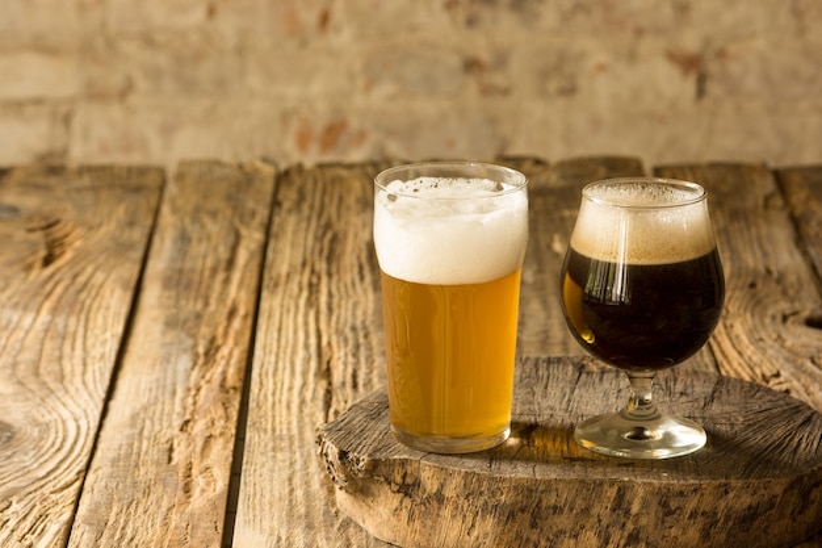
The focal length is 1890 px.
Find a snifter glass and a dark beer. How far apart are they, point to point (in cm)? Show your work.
Snifter glass: at (641, 301), depth ≈ 102.2 cm
Dark beer: at (642, 308), depth ≈ 102.4 cm
Offset in the image plane ≈ 0.4 cm
Depth offset = 102.4 - 102.2 = 0.2 cm
Distance = √(offset in the image plane² + depth offset²) = √(0.4² + 0.2²) = 0.4 cm
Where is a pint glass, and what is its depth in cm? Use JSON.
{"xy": [451, 300], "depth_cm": 101.9}
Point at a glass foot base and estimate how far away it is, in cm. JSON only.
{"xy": [640, 436], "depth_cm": 104.5}
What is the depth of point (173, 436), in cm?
115.8
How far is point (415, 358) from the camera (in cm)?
103.7
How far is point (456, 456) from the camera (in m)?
1.025
